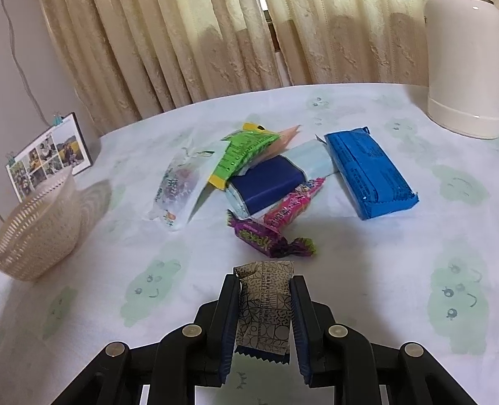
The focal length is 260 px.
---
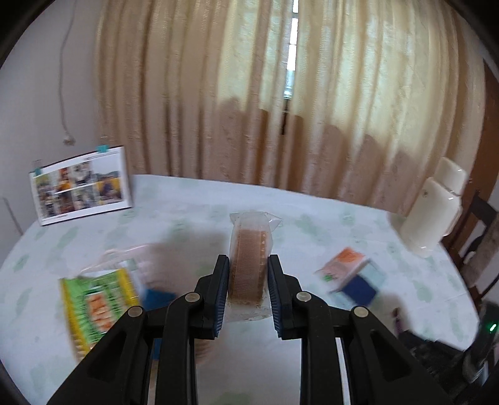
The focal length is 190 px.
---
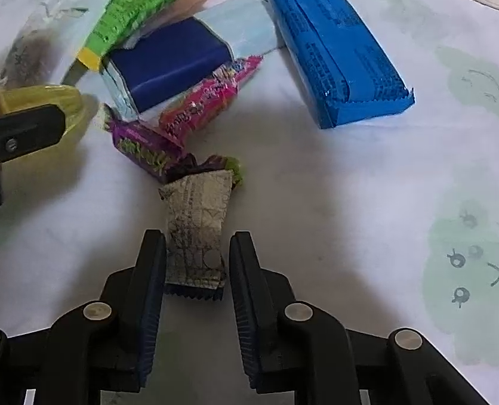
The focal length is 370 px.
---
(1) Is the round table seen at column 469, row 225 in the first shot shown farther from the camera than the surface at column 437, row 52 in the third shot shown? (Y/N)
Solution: N
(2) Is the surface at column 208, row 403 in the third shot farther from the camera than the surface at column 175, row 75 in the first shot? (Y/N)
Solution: N
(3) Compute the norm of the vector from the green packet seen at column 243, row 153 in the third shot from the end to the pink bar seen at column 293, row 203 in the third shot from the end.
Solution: 7.5 cm
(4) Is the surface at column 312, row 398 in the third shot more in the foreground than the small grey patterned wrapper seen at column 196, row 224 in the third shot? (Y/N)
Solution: Y
